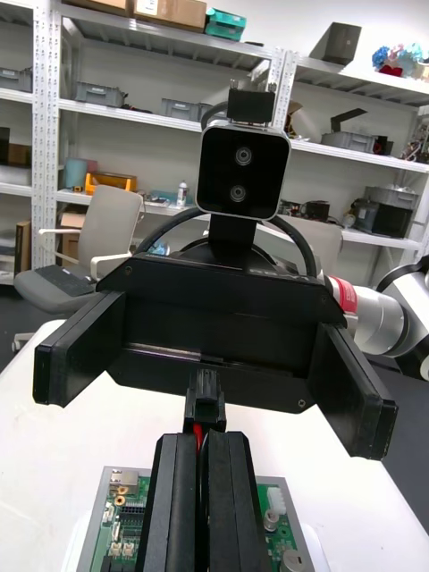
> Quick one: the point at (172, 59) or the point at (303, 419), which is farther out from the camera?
The point at (172, 59)
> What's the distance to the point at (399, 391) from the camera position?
7.3 feet
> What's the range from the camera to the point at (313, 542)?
1.1 feet
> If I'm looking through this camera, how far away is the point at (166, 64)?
7.8 feet
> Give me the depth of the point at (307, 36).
7.4 feet
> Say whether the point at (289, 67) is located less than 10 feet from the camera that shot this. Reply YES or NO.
YES
